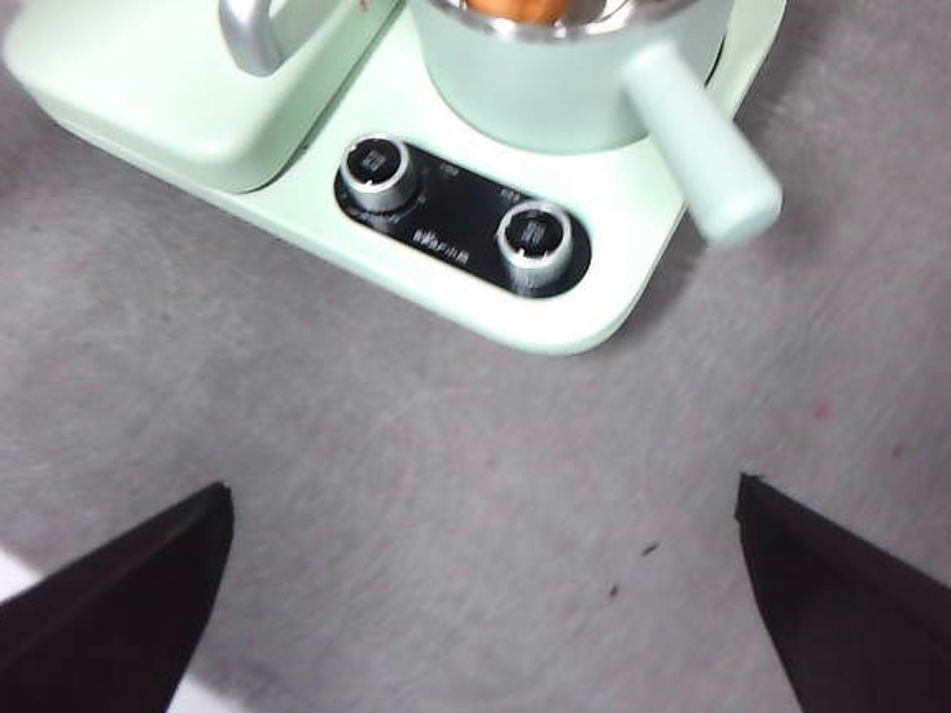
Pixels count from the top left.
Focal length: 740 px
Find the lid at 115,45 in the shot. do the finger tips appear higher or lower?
The finger tips are lower in the shot.
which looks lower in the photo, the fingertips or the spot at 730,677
In the photo, the spot at 730,677 appears lower than the fingertips.
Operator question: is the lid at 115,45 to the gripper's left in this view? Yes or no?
yes
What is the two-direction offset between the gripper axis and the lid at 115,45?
It's 18.4 centimeters left and 6.9 centimeters up.
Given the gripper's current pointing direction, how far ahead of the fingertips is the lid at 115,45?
That'd be 29.6 centimeters.
